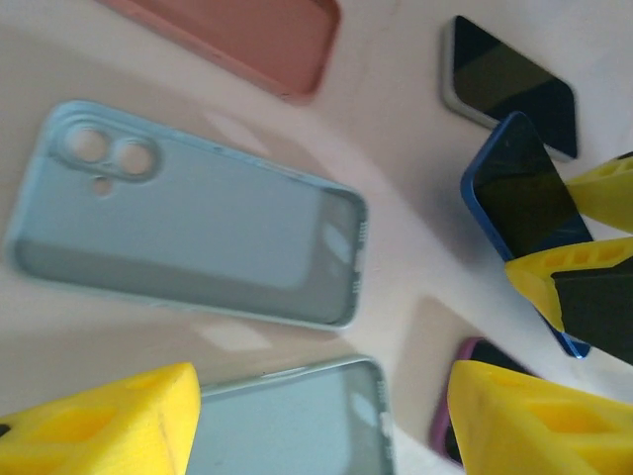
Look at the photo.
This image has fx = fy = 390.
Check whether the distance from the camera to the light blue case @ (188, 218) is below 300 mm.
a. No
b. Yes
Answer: b
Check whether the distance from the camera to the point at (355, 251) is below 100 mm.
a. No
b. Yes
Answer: a
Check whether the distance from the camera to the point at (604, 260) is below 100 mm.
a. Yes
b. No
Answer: b
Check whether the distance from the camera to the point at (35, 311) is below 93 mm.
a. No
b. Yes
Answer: a
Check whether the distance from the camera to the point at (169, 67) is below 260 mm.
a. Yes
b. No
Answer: a
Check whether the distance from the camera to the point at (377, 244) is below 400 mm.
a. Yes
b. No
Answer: a
